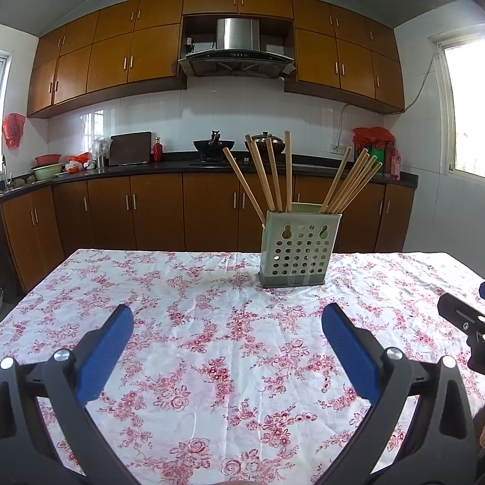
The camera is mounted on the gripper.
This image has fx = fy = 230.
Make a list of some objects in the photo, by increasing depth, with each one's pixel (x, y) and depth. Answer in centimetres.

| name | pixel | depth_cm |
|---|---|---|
| wooden chopstick | [256, 158] | 27.9 |
| wooden cabinet | [71, 201] | 142.0 |
| wooden cabinet | [157, 200] | 144.3 |
| wooden cabinet | [210, 200] | 145.2 |
| wooden cabinet | [397, 206] | 146.0 |
| wooden cabinet | [112, 219] | 148.1 |

